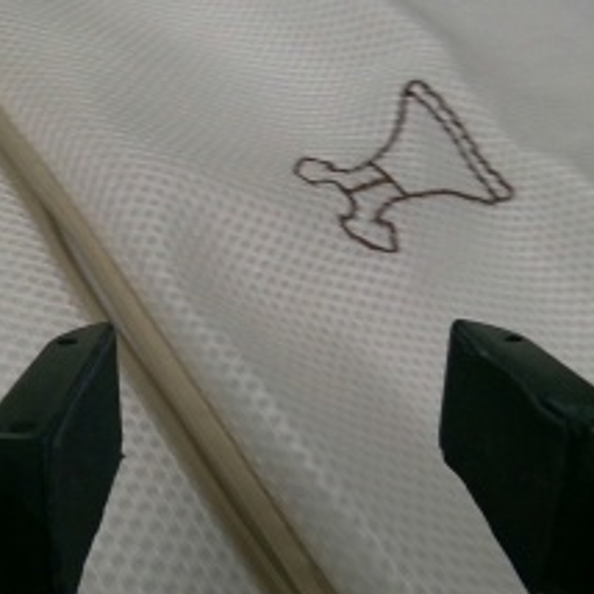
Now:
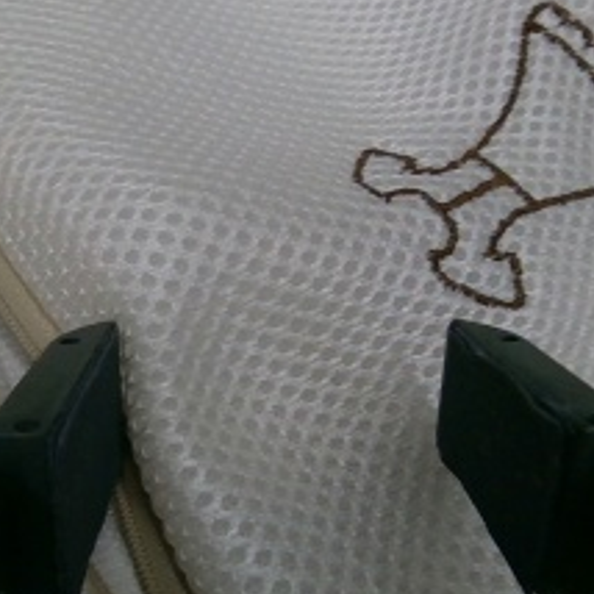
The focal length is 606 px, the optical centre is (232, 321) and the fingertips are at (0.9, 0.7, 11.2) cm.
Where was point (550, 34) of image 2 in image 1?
[419, 98]
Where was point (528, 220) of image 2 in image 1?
[401, 204]
